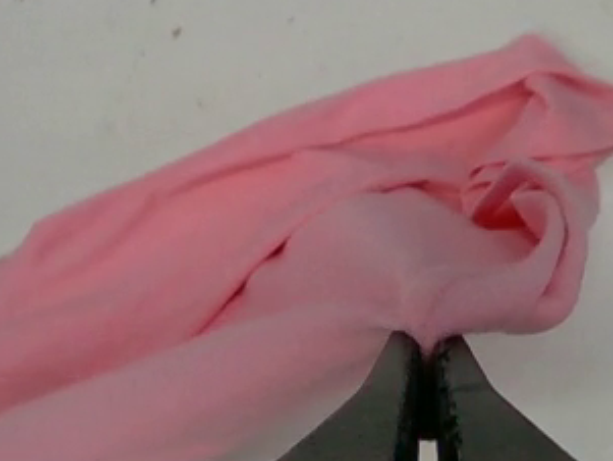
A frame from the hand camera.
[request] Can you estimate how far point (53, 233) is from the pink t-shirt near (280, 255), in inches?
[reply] The distance is about 5.2 in.
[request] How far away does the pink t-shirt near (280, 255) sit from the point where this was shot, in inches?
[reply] Around 17.4 in.
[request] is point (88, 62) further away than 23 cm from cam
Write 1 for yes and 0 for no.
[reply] 1
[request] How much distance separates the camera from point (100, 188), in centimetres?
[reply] Depth: 50.6 cm.
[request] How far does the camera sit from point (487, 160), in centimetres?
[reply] Its depth is about 42.0 cm.
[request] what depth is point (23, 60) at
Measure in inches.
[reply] Somewhere near 20.7 in.
